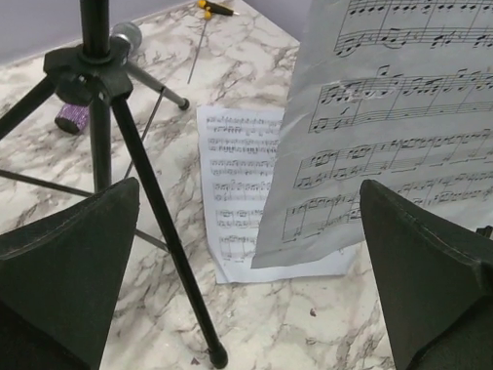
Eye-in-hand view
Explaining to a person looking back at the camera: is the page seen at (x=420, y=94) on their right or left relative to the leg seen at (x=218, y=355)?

left

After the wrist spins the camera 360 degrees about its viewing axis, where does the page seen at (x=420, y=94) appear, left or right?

right

